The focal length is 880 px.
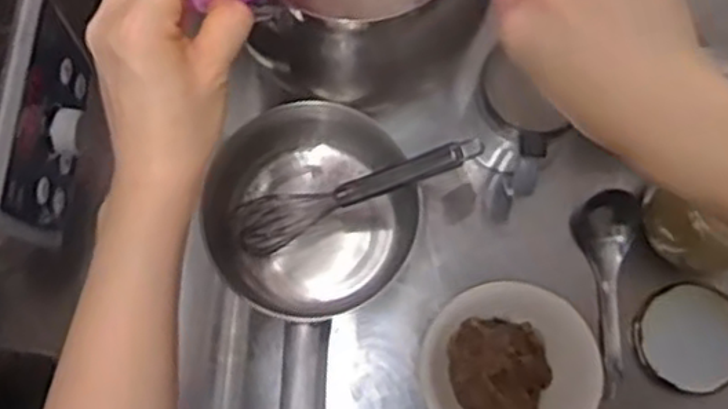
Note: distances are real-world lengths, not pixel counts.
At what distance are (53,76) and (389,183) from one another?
24.8 cm

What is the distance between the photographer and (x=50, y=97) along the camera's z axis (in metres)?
0.472

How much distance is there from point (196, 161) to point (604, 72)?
0.643 feet

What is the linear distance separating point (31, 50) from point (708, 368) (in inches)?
21.10

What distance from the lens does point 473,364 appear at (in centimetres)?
62.0

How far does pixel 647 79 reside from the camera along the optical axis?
39.3cm

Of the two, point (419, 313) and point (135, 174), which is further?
point (419, 313)

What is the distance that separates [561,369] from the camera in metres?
0.614

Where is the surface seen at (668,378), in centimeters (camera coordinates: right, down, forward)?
(23.4, 13.4, 68.1)

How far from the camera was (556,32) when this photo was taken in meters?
0.401

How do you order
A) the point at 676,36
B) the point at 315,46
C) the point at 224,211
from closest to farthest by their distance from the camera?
1. the point at 676,36
2. the point at 315,46
3. the point at 224,211

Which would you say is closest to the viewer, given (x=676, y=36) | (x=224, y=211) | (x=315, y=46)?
(x=676, y=36)

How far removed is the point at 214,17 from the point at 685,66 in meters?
0.219

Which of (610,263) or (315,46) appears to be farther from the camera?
(610,263)

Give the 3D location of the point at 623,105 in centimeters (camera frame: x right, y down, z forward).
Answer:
(11.8, -4.5, 40.1)

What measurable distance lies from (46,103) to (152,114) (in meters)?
0.091

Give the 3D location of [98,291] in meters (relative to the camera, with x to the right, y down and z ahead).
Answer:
(-0.121, 0.040, 0.396)

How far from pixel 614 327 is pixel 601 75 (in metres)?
0.335

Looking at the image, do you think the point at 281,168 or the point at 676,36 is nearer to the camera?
the point at 676,36

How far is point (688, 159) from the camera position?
394 millimetres

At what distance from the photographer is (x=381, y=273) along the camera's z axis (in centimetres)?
69.1

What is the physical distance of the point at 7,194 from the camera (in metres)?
0.429

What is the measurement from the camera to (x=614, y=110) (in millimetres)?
403
